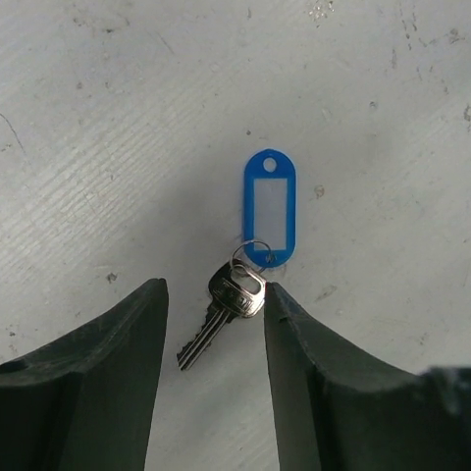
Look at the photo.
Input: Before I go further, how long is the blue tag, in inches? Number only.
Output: 2.0
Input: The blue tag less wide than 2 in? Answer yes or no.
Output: Yes.
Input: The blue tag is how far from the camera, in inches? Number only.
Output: 7.0
